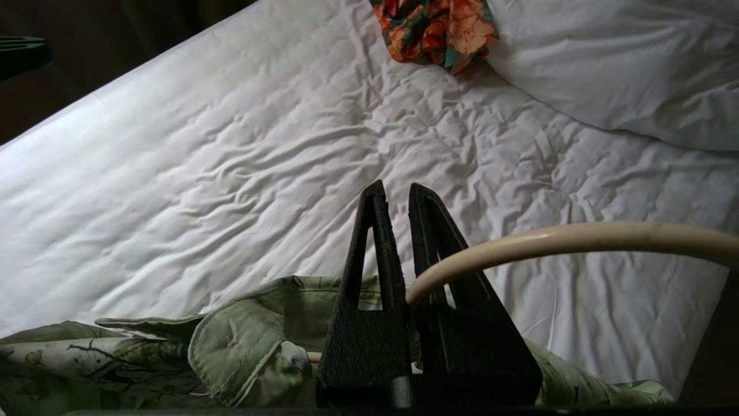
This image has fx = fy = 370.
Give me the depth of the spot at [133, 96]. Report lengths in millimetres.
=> It's about 750 millimetres away.
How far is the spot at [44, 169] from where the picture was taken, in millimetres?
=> Maybe 654 millimetres.
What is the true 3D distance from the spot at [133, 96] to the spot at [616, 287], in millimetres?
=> Roughly 984 millimetres in a straight line.
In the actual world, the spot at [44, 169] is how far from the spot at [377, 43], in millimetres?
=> Best guess: 721 millimetres.
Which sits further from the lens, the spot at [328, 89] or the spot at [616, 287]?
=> That's the spot at [328, 89].
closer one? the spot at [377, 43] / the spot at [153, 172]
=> That would be the spot at [153, 172].
